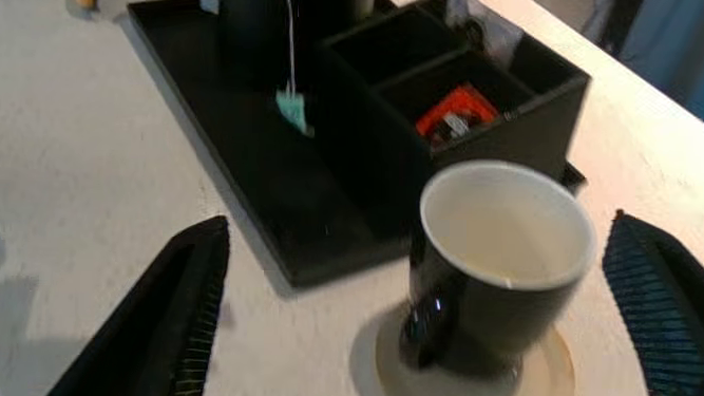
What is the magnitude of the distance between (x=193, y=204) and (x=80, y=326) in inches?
4.76

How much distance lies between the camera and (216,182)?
0.500m

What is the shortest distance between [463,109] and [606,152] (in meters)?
0.160

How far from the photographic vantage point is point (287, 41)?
564 millimetres

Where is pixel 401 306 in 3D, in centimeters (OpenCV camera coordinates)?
(3.1, 6.7, 41.5)

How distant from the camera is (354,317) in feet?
1.335

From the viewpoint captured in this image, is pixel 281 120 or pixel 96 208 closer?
pixel 96 208

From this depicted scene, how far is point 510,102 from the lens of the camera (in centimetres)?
46.2

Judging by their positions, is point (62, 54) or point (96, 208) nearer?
point (96, 208)

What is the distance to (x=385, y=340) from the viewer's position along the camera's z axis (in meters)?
0.393

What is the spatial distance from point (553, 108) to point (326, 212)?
0.534 feet

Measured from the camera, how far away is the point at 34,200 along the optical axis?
0.472 meters

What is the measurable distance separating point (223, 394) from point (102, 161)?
22.9 centimetres

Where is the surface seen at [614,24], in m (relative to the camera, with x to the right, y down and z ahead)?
(0.578, -0.376, 1.518)

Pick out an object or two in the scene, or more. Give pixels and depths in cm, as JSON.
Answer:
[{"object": "tag", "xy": [295, 110], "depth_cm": 53.9}, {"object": "cup", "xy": [498, 251], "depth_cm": 33.4}]

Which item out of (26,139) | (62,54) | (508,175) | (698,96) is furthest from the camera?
(698,96)

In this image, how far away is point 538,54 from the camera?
46.8 centimetres

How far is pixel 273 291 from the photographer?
42.0 cm
